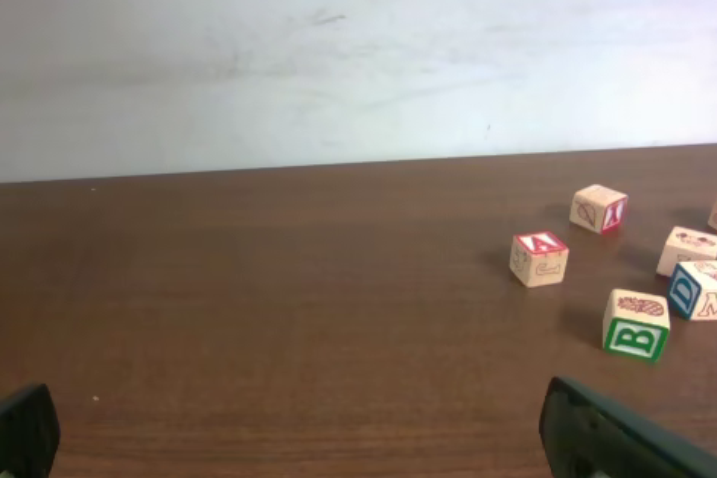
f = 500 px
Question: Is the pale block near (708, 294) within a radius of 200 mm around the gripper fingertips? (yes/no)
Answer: no

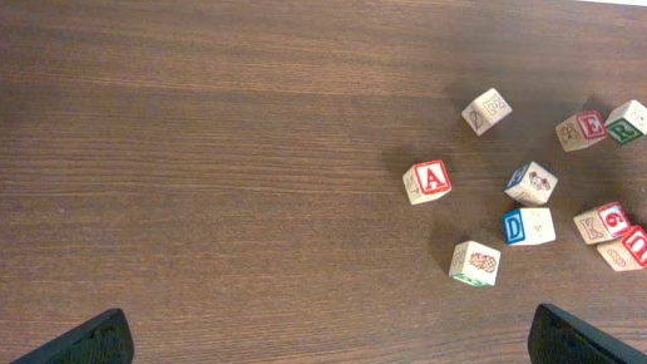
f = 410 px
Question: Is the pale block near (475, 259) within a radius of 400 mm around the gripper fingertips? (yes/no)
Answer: yes

